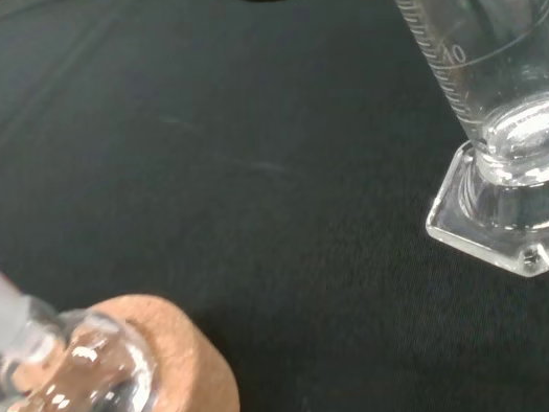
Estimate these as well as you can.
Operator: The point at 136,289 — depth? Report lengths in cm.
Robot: 27.5 cm
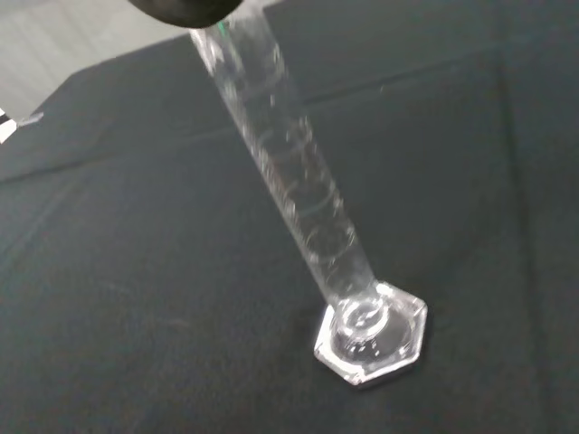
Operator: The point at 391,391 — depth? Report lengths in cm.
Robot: 26.8 cm
